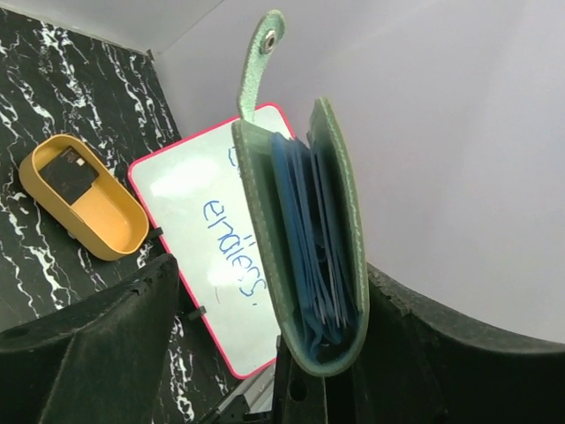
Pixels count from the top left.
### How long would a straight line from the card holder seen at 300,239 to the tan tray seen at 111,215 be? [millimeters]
Straight line: 549 mm.

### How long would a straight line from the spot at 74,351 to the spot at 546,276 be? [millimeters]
Straight line: 744 mm.

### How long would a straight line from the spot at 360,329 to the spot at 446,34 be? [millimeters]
Straight line: 687 mm.

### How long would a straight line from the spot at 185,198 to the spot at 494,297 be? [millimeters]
Straight line: 561 mm.

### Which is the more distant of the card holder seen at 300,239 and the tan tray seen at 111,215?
Probably the tan tray.

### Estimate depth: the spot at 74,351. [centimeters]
Depth: 6.5 cm.

